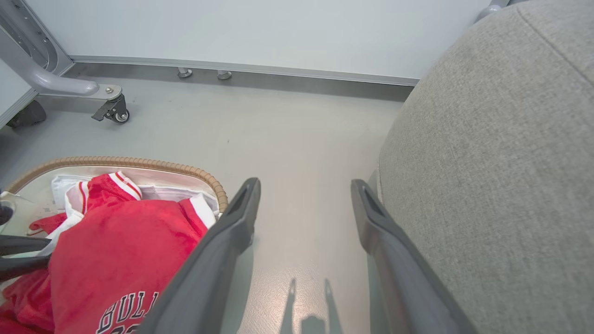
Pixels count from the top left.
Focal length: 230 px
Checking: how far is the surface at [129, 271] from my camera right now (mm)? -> Somewhere near 215 millimetres.
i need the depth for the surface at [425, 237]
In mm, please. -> Estimated at 179 millimetres.
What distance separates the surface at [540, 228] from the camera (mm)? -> The surface at [540, 228] sits about 101 millimetres away.
